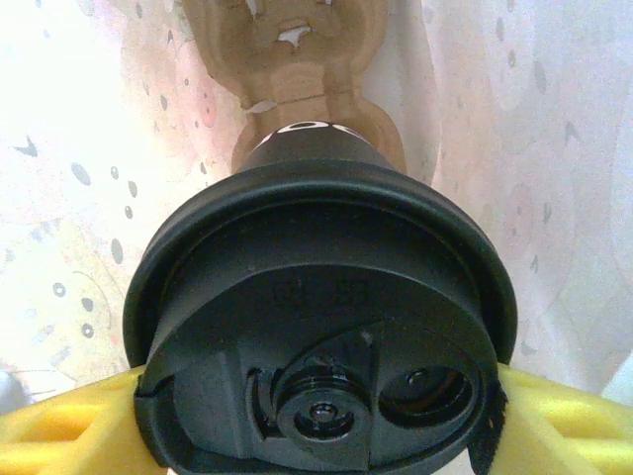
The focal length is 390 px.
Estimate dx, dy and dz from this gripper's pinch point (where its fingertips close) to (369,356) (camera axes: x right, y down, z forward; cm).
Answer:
(0.9, -1.3, -1.9)

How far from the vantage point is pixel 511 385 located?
77 millimetres

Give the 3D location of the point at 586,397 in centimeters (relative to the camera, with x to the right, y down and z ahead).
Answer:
(5.1, 2.9, 7.1)

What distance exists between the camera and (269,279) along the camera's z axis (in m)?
0.066

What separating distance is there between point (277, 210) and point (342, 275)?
2.1 centimetres

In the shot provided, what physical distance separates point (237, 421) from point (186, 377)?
0.015 metres

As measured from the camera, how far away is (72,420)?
71mm

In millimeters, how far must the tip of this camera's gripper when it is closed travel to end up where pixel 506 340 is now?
47

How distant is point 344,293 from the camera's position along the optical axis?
0.220 ft

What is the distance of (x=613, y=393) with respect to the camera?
0.356 meters

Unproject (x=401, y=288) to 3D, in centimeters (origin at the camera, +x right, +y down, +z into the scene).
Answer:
(1.5, 0.9, 6.7)

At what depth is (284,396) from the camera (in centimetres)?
7.3

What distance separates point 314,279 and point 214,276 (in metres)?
0.019

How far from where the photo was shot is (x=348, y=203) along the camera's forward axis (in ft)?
0.254

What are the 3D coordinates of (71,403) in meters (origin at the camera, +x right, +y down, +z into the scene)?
(-0.044, 0.030, 0.071)

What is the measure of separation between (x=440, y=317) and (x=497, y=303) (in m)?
0.026

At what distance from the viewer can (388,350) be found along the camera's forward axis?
73 millimetres

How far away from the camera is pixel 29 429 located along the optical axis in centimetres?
6.6

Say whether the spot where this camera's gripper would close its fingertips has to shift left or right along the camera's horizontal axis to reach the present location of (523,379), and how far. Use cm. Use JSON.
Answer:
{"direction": "right", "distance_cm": 4.2}

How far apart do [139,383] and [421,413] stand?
2.35 inches

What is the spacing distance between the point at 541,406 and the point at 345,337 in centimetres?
3.7
